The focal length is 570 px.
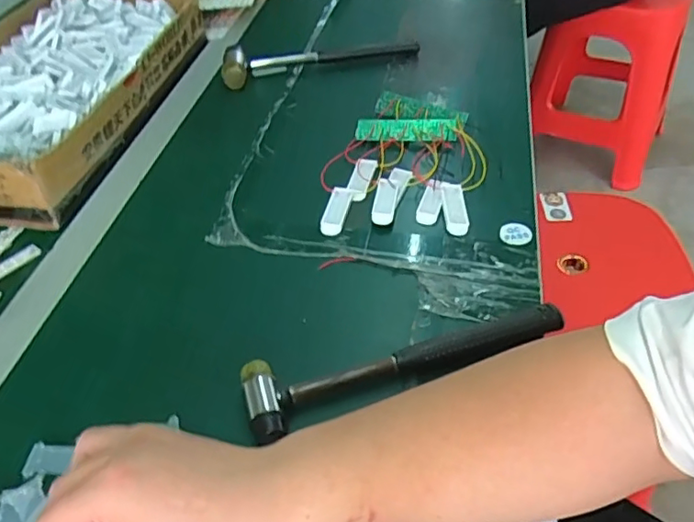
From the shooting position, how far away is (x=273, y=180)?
1.909ft

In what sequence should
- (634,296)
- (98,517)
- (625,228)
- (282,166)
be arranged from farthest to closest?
1. (625,228)
2. (634,296)
3. (282,166)
4. (98,517)

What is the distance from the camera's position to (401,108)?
63.4cm

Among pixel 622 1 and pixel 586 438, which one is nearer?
pixel 586 438

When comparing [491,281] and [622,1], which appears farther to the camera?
[622,1]

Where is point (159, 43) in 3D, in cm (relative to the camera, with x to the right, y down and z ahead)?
(-22.4, -25.9, 68.1)

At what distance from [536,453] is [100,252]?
40.0cm

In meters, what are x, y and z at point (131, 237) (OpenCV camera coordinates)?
(-0.199, -0.022, 0.527)

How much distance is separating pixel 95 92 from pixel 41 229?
160 millimetres

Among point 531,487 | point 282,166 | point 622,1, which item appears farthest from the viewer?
point 622,1

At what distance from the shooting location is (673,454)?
1.014ft

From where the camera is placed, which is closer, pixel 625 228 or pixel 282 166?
pixel 282 166

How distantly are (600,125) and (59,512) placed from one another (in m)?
1.699

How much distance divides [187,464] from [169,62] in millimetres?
568

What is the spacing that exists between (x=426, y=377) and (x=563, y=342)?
105 mm

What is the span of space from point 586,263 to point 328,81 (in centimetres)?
45.0

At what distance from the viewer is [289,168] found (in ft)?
1.988

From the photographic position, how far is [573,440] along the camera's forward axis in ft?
0.997

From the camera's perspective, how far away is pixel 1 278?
1.684 feet

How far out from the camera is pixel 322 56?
2.382 feet

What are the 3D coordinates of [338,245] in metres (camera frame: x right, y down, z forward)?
(-0.008, -0.014, 0.510)

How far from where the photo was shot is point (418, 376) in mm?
409

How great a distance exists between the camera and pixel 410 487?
293 millimetres
